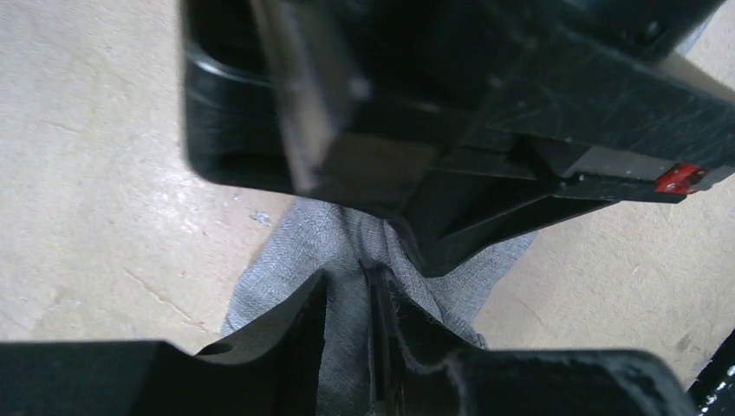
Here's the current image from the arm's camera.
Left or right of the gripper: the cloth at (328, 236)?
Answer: Left.
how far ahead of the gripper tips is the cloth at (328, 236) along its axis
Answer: ~13 millimeters.
